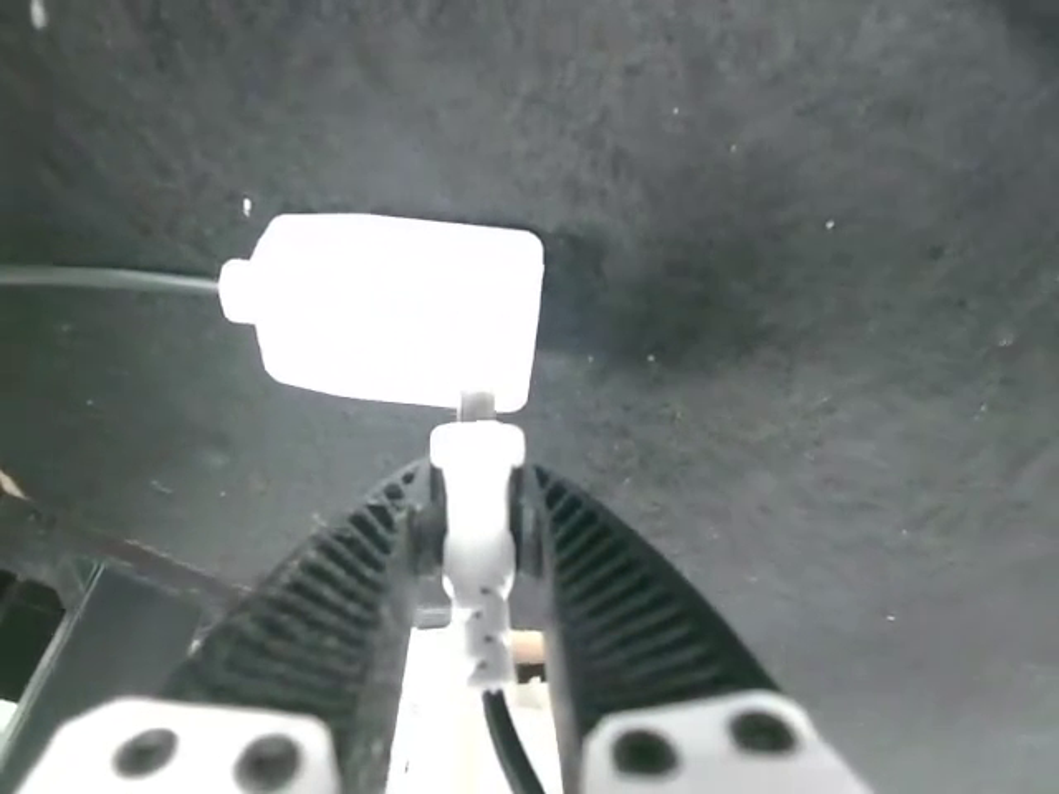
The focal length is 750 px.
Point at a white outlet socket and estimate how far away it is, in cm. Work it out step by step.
Position in the image: (399, 308)
Edges: (218, 292), (538, 324)
Apparent size = √((538 - 218)² + (324 - 292)²) = 322 px
Physical size ≈ 5.9 cm
Distance = focal length × physical size / apparent size = 750 × 5.9 / 322 = 13.7 cm
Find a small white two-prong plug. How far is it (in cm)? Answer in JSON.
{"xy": [477, 505], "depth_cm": 12.5}
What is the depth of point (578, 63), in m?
0.111
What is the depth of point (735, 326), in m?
0.145
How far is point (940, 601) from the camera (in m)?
0.209
